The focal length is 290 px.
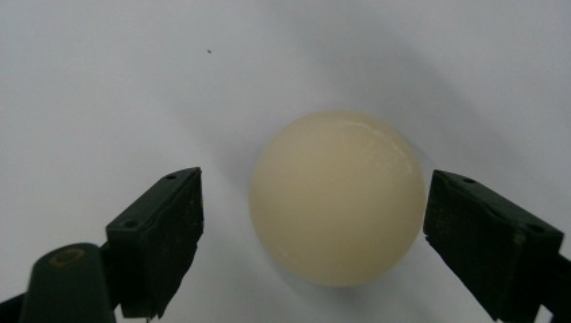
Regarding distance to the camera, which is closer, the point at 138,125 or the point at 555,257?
the point at 555,257

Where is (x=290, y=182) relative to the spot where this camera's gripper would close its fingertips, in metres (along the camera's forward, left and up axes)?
(0.002, 0.007, -0.002)

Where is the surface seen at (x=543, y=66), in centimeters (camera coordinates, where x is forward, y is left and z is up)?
(13.4, -11.9, 4.3)

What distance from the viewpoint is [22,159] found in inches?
5.47

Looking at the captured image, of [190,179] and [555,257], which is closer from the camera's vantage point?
[555,257]

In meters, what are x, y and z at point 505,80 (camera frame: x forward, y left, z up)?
(0.134, -0.102, 0.037)

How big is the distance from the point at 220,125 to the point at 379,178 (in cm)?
7.5

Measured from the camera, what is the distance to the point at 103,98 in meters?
0.139

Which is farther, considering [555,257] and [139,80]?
[139,80]

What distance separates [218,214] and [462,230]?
97 mm

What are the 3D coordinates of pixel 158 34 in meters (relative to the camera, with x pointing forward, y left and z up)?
(0.139, 0.060, 0.061)

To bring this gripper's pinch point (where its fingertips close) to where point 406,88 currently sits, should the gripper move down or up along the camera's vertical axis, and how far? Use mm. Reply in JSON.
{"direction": "up", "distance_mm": 40}

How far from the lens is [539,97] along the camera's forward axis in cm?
13.3

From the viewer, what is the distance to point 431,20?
0.444 ft

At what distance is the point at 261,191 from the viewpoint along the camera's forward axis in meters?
0.121

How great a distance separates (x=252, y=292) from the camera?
5.25 inches

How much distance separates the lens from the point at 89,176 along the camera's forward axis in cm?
13.8

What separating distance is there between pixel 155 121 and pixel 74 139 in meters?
0.040

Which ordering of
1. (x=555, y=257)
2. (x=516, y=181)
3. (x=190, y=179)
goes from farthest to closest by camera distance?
1. (x=516, y=181)
2. (x=190, y=179)
3. (x=555, y=257)

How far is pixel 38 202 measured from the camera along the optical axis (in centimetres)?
13.8

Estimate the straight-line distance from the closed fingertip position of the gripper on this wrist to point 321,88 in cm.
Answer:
4.7

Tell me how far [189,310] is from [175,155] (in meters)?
0.072

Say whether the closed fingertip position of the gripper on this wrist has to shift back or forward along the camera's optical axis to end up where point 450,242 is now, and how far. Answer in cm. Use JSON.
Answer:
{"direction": "back", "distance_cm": 3.0}

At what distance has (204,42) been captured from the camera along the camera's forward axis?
13.8 cm

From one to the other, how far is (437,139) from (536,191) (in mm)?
51

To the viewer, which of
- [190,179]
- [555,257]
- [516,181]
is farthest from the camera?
[516,181]

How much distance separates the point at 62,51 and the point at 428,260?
0.650 feet
